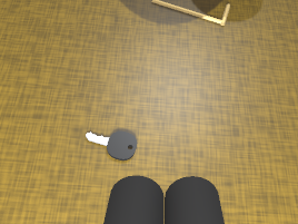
How far away does the hex key seen at 196,13 sit from the point where this was shot?
36.3 centimetres, roughly.
closest to cam between the spot at 53,45 and the spot at 236,177?
That's the spot at 236,177.
Could you estimate how far the spot at 45,211 is from the camera?
About 26.8 centimetres from the camera.
Work out how far the spot at 32,28 is from the camera's viewpoint.
34.2 centimetres from the camera.
Depth estimate for the spot at 11,18, please.
The camera is 34.6 centimetres from the spot at 11,18.
Any idea how far the hex key seen at 196,13 is from the spot at 32,28?
Around 15.9 centimetres, point to point.
For this image, determine the depth of the spot at 185,115.
Around 31.2 centimetres.
